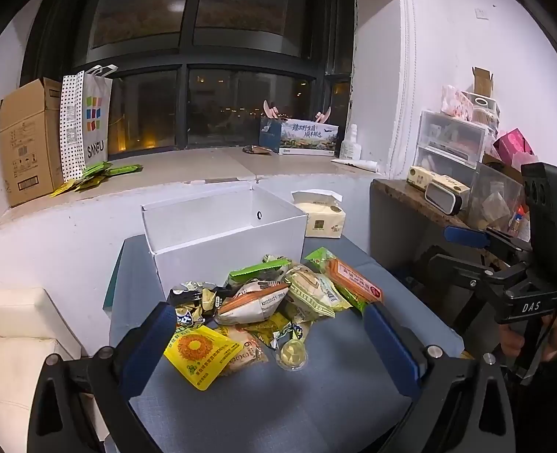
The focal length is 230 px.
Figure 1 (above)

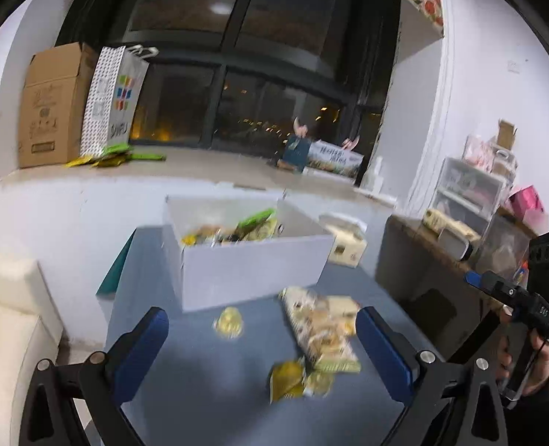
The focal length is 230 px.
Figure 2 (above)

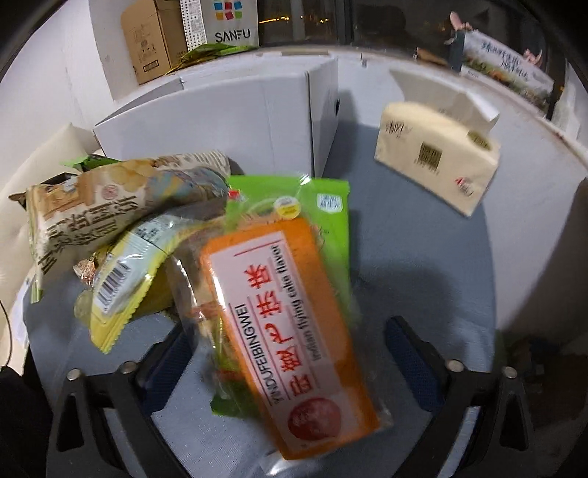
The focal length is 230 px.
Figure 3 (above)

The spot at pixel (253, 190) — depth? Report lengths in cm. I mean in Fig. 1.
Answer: It's 57.6 cm away.
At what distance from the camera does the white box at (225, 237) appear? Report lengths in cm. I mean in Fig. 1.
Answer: 34.1 cm, roughly.
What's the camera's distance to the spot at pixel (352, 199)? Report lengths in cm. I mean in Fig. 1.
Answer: It's 81.7 cm away.
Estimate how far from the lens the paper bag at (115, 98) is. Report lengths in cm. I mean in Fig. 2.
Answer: Its depth is about 56.0 cm.
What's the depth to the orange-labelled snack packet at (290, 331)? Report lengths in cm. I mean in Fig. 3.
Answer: About 9.4 cm.
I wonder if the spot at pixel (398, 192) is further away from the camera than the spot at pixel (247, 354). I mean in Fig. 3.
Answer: yes
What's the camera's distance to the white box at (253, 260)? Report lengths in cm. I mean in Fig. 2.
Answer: Around 33.8 cm.
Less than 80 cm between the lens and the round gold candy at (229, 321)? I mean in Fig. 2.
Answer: yes
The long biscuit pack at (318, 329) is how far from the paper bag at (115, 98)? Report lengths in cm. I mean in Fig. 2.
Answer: It comes to 89.4 cm.
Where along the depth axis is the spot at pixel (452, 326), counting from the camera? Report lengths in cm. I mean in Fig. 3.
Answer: Approximately 12.8 cm.
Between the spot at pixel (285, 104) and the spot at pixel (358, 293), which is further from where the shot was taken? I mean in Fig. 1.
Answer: The spot at pixel (285, 104) is further.
